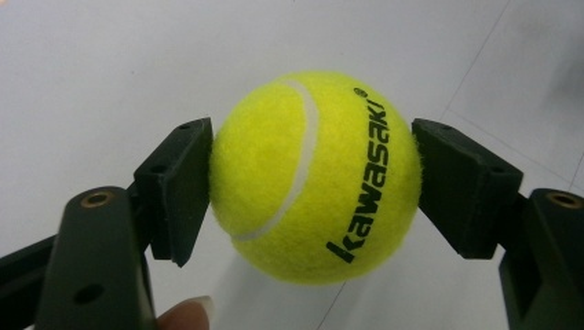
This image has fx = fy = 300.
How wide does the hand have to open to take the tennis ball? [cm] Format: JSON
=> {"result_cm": 6.8}
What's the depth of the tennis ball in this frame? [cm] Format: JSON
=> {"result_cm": 8.1}
